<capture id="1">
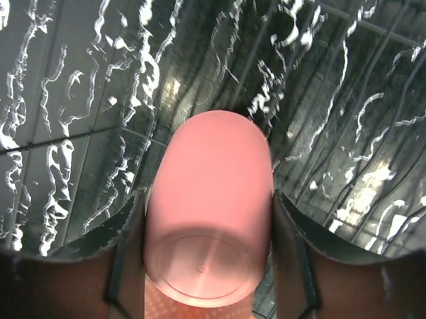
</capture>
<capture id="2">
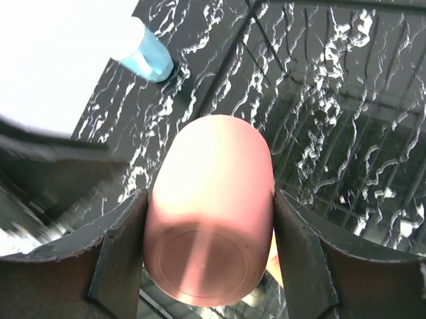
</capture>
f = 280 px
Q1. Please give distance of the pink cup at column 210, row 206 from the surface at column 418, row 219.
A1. 13.6 inches

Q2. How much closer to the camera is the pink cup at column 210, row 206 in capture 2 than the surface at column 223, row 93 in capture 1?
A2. 4.6 inches

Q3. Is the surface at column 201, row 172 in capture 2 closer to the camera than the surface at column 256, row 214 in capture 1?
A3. nope

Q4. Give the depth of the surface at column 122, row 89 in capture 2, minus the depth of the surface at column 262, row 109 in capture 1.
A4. 15.8 inches

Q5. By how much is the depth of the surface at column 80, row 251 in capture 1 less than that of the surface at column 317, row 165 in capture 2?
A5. 13.2 inches

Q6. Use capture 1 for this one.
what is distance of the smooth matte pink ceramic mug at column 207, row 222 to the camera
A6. 4.0 inches

